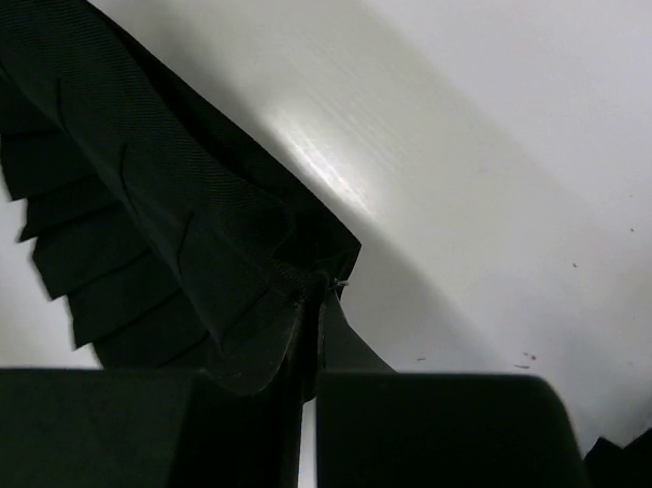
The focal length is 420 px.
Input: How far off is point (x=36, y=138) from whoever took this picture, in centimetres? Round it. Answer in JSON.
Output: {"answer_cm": 38}
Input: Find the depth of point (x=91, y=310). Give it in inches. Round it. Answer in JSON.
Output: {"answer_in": 15}
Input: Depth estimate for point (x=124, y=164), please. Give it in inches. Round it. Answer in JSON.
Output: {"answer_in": 9}
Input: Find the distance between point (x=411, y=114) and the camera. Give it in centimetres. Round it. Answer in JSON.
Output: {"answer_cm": 36}
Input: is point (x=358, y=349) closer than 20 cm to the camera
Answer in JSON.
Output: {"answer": true}
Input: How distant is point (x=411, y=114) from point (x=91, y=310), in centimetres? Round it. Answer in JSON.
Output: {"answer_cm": 34}
